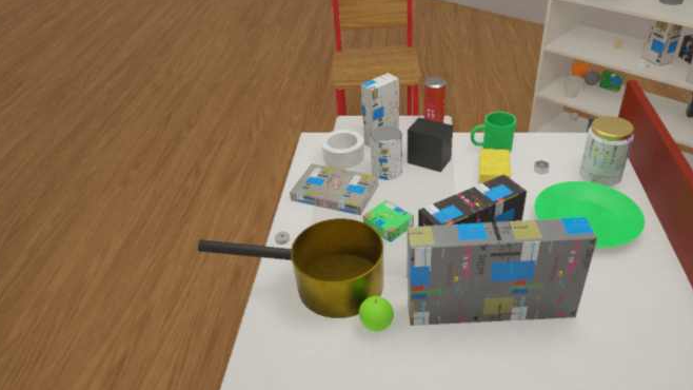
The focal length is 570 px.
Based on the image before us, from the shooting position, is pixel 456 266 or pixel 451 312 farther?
pixel 451 312

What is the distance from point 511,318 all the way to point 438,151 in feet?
1.511

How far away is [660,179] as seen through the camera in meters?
1.167

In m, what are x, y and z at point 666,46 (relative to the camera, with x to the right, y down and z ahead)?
(1.216, -0.563, 2.177)

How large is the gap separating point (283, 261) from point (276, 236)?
6.9 centimetres

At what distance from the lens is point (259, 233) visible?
263.5cm

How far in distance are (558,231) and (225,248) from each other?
56.7 centimetres

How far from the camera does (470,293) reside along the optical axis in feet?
3.124

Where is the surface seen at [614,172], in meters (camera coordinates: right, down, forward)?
(0.581, -0.049, 1.239)

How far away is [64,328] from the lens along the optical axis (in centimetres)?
225.9

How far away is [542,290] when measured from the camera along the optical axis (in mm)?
949

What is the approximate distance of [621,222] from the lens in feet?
3.826

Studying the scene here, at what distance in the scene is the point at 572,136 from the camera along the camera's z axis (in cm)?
143.8

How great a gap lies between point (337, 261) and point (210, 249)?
25.6 cm

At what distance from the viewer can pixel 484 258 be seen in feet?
2.962

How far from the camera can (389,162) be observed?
1.309m

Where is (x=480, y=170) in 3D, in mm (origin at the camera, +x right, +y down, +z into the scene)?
(304, -56, 1293)

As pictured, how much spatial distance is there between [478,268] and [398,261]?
239 mm

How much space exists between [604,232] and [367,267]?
0.484m
